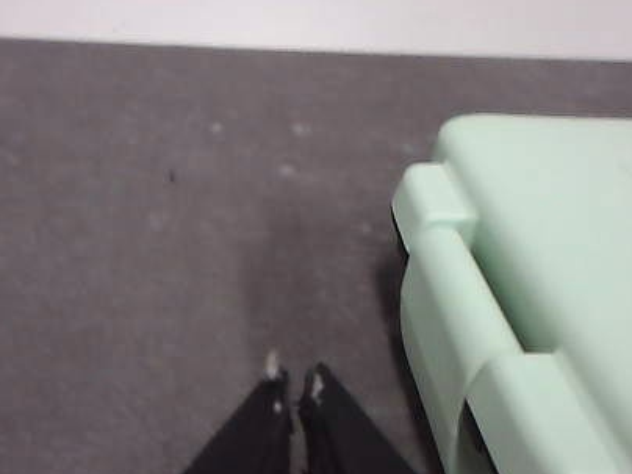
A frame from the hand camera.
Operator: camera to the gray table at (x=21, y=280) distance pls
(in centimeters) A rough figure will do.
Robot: The gray table at (x=21, y=280) sits about 35 cm away.
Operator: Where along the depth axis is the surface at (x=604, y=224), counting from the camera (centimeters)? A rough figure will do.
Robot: Approximately 26 cm.
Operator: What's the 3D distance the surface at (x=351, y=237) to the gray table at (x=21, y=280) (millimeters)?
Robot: Best guess: 179 mm.
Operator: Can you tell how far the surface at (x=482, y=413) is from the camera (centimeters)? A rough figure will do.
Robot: I'd estimate 21 cm.
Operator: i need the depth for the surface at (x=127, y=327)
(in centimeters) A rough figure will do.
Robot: Around 33 cm.
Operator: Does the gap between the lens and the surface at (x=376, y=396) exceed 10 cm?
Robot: Yes
